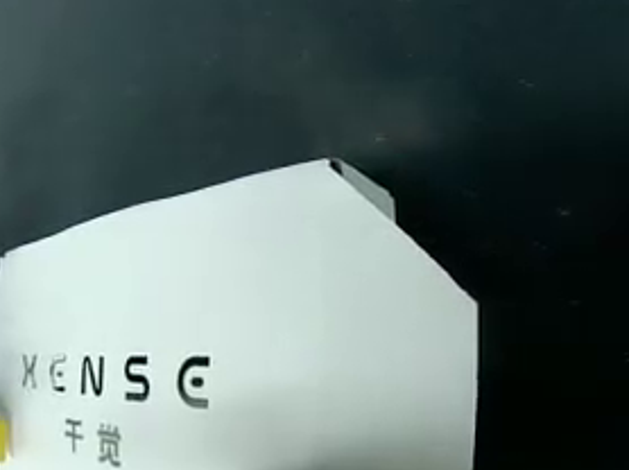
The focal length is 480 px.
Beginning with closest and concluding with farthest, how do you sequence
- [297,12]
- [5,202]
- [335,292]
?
[335,292]
[297,12]
[5,202]

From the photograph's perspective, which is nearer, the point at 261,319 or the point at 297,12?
the point at 261,319

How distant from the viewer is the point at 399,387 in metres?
0.113

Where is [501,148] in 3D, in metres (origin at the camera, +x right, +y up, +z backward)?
(0.058, 0.029, -0.141)

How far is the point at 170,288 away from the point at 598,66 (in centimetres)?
15.7

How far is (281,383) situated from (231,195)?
2.30 inches

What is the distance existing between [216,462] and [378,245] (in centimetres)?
8.0

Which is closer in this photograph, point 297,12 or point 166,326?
point 166,326

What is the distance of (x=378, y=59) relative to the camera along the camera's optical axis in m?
0.162

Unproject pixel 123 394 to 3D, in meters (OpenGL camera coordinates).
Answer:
(-0.068, -0.055, -0.153)

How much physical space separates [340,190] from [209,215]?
0.044m

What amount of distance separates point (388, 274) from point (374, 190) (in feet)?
0.113

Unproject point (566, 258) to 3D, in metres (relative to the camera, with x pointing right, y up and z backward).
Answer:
(0.076, -0.003, -0.129)

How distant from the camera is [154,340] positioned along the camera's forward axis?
15.0cm

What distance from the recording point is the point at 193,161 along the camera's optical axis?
0.659ft

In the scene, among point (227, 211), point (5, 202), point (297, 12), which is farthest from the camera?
point (5, 202)

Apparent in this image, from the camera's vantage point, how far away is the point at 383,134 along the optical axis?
160mm

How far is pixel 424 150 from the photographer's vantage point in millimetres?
153

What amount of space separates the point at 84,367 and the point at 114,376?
20 mm

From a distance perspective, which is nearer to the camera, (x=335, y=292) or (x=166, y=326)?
(x=335, y=292)

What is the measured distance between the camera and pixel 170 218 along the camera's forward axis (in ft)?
0.512

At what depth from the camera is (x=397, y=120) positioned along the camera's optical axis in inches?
6.23

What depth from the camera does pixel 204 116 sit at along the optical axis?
0.654 ft
